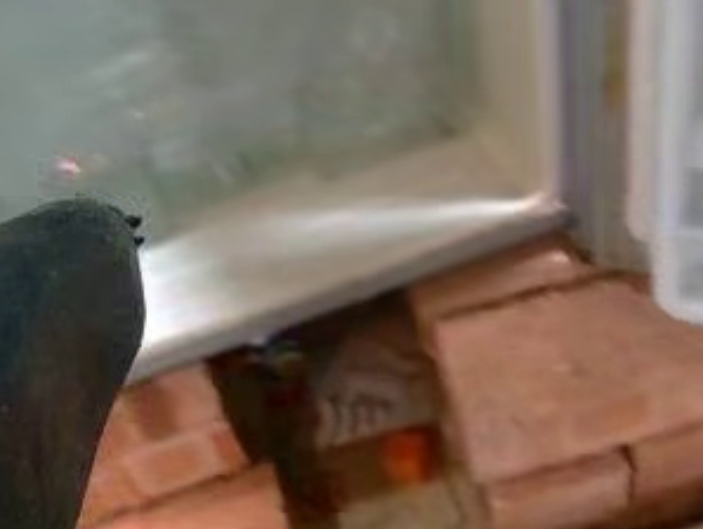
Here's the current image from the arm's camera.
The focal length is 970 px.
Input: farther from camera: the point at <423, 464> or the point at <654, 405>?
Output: The point at <423, 464>.
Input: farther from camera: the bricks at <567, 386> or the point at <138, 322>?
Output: The bricks at <567, 386>.
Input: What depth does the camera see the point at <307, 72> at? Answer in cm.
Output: ~62 centimetres.
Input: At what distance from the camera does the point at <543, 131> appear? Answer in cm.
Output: ~59 centimetres.
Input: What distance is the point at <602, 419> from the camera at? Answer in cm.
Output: ~61 centimetres.
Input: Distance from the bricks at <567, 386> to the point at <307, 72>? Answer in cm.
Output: ~26 centimetres.
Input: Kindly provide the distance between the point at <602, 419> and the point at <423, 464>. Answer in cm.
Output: ~21 centimetres.
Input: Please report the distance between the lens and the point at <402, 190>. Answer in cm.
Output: ~66 centimetres.
